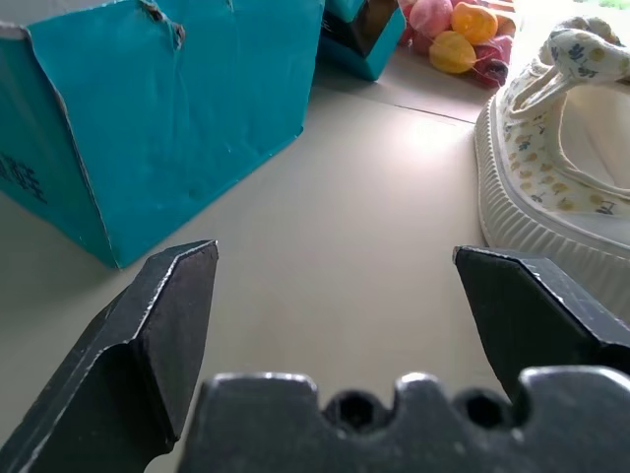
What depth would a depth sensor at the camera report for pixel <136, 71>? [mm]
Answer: 125 millimeters
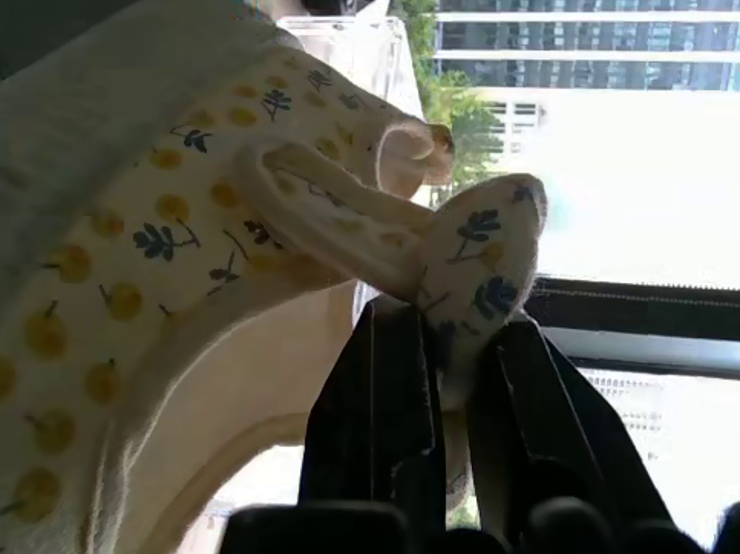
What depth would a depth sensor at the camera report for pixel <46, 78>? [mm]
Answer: 121 millimeters
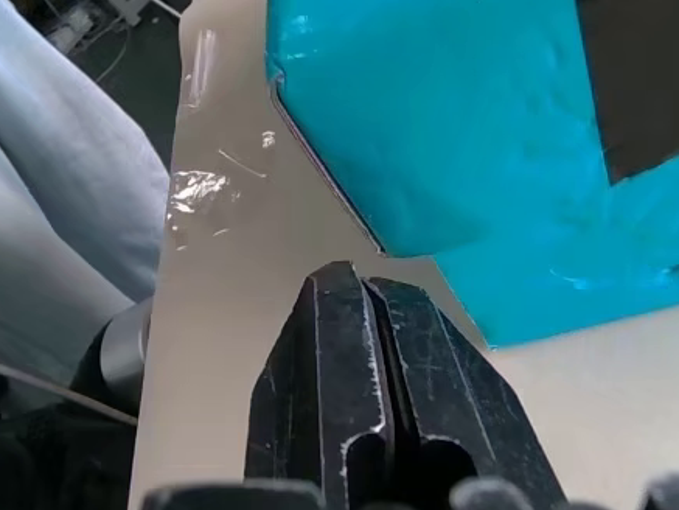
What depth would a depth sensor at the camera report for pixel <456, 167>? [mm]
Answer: 94 millimeters
